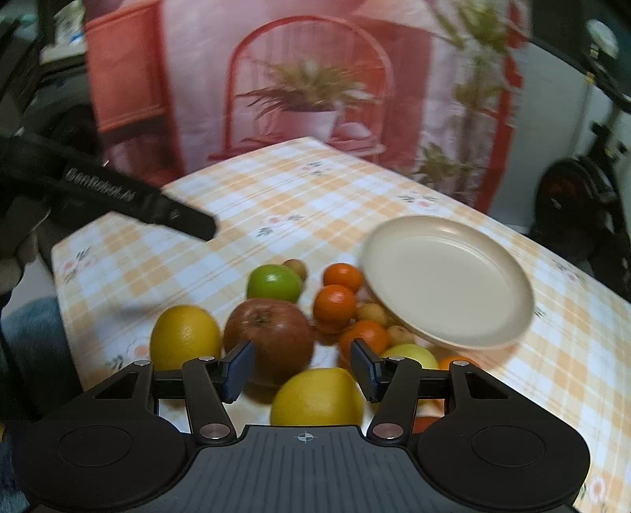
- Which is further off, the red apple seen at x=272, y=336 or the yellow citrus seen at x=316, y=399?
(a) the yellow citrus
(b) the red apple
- b
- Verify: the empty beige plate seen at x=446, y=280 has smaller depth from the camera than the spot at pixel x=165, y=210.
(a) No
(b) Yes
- a
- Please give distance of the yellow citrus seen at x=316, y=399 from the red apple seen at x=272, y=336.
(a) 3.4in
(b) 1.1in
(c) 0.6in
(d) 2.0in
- d
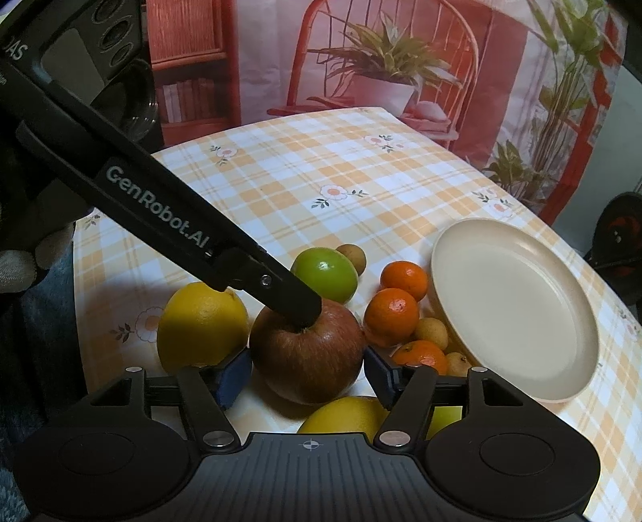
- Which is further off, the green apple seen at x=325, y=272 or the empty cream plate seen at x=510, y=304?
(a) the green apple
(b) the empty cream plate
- b
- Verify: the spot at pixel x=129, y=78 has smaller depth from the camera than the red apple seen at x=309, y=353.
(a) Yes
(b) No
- b
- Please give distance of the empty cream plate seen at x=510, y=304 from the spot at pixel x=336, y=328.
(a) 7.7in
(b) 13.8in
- a
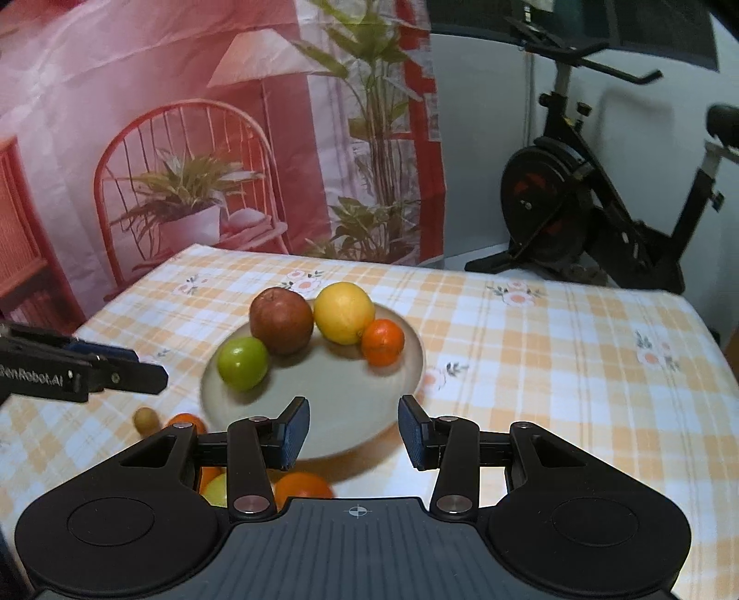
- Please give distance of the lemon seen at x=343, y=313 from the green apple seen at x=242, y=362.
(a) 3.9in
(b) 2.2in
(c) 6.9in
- a
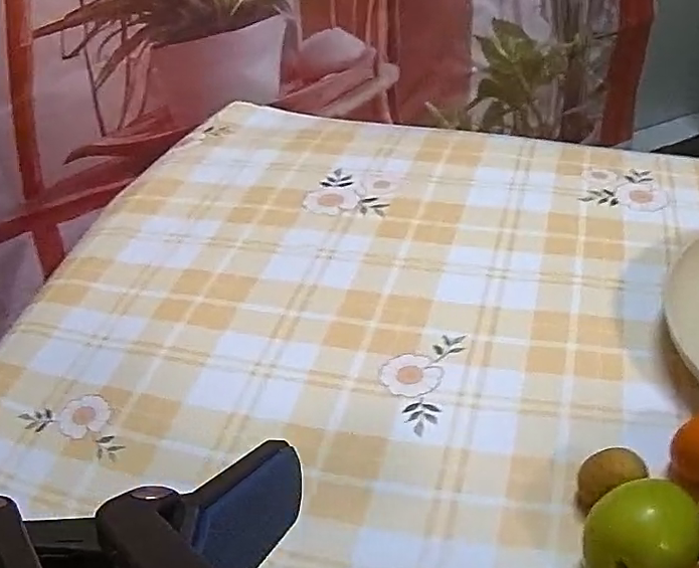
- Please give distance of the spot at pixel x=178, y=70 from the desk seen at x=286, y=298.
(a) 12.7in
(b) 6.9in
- a
